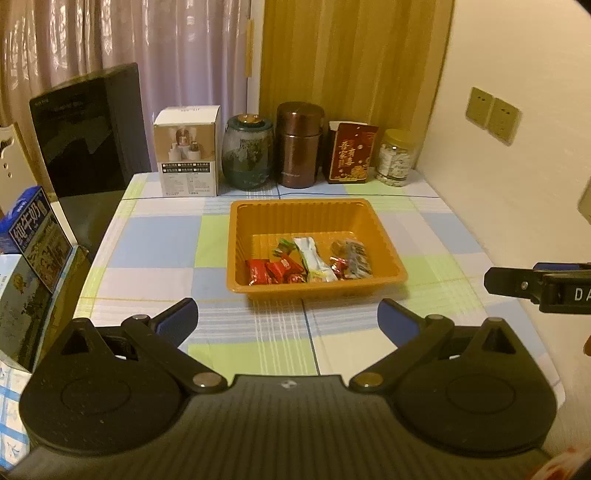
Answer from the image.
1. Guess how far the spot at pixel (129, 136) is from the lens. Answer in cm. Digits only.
74.6
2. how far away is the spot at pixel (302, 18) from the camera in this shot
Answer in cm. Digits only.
48.5
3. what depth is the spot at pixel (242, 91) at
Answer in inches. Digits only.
51.2
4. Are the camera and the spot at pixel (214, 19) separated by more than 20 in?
Yep.
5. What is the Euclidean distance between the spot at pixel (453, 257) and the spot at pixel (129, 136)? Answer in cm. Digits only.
97.5
